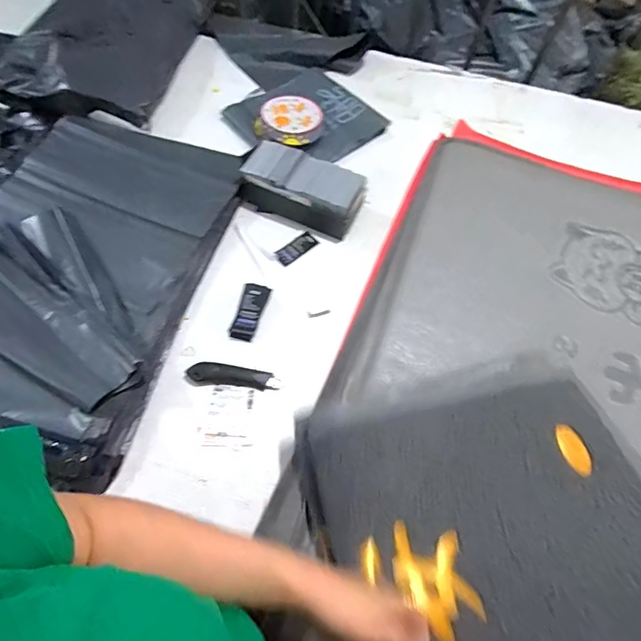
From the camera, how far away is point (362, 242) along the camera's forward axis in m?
0.828

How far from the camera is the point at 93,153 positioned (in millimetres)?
847

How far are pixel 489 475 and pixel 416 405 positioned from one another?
0.122m

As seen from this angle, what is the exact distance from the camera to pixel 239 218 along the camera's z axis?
82.1cm

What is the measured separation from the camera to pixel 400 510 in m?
0.493

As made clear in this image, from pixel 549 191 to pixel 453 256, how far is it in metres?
0.258

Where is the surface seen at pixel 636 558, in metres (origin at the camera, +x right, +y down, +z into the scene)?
(0.349, 0.262, 0.470)

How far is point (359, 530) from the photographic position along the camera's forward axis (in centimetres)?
48.5

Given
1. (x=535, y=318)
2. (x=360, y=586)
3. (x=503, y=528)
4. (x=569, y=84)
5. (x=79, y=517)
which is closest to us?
(x=79, y=517)

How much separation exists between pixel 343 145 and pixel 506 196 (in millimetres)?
360

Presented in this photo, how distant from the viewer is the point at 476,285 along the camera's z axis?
0.704 metres

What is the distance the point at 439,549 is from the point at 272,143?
72.9 cm

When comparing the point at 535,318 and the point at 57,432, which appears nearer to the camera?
the point at 57,432

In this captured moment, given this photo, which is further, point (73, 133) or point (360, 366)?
point (73, 133)

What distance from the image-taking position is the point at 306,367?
27.74 inches

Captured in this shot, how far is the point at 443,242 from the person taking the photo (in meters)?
0.732

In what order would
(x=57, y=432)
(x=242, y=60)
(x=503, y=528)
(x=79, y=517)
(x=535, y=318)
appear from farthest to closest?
(x=242, y=60) > (x=535, y=318) > (x=57, y=432) > (x=503, y=528) > (x=79, y=517)

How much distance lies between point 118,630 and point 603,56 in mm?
2170

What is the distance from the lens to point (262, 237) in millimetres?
807

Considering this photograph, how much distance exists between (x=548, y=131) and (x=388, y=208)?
498mm

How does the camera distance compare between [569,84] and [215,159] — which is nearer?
[215,159]

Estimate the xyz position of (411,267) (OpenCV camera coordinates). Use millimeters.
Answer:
(151, -88, 710)

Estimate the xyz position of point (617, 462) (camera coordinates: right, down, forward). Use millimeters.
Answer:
(388, 186, 558)
